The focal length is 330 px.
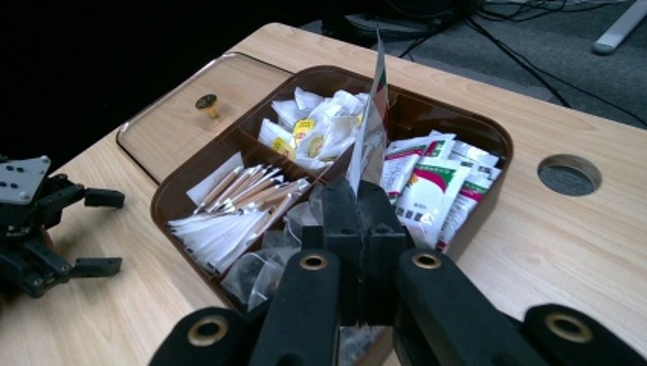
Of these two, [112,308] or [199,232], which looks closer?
[199,232]

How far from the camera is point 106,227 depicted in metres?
0.397

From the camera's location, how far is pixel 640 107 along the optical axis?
3.585 ft

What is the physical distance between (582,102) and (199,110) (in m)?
1.304

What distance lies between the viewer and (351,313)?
0.080 meters

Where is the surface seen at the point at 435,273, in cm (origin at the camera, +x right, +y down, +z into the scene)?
(2.3, 1.8, 6.7)

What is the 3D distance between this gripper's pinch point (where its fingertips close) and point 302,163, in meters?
0.209

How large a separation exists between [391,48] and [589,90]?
2.736 ft

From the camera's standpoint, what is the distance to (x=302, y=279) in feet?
0.211

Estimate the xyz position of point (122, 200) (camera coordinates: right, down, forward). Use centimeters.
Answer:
(-24.4, 2.2, 40.2)

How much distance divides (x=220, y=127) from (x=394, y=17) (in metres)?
1.605

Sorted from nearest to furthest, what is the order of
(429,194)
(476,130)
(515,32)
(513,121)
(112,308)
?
1. (429,194)
2. (476,130)
3. (112,308)
4. (513,121)
5. (515,32)

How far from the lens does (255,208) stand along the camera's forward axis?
291 mm

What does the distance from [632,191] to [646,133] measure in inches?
2.93

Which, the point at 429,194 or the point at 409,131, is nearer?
the point at 429,194

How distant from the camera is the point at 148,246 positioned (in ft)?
1.194

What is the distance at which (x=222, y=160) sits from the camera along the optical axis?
356mm

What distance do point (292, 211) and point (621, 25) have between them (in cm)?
170.2

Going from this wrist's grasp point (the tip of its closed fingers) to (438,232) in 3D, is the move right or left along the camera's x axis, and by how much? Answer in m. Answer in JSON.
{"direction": "right", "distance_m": 0.078}

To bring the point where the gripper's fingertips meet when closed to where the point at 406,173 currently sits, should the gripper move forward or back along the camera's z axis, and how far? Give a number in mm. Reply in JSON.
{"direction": "forward", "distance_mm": 178}

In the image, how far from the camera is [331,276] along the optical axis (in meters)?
0.065

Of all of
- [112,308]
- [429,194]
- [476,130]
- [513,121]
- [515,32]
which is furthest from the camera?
[515,32]

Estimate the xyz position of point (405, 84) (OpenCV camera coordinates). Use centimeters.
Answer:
(10.7, -12.8, 43.0)

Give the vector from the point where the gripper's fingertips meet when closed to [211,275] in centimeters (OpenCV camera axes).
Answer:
(-9.8, 6.7, 15.1)

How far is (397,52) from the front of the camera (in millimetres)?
1595

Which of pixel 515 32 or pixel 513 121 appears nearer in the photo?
pixel 513 121

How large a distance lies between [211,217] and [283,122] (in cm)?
14.1
